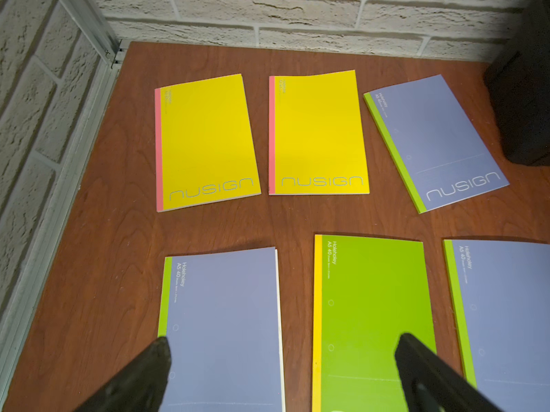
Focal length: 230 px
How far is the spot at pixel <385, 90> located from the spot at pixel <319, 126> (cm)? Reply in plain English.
The distance separating the spot at pixel <385, 90> and the spot at pixel <319, 126> is roughly 14 centimeters.

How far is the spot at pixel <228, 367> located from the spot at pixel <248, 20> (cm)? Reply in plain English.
The distance separating the spot at pixel <228, 367> and the spot at pixel <248, 20> is roughly 52 centimeters.

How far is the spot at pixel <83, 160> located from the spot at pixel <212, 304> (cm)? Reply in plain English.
The distance separating the spot at pixel <83, 160> and the spot at pixel <212, 304> is roughly 32 centimeters.

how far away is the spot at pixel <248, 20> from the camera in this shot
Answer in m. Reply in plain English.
The camera is separated from the spot at pixel <248, 20> by 0.43 meters.

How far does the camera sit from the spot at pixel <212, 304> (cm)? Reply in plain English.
Looking through the camera, the spot at pixel <212, 304> is about 29 centimeters away.

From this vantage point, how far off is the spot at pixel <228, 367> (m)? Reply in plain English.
Seen from the camera, the spot at pixel <228, 367> lies at a depth of 0.27 meters.

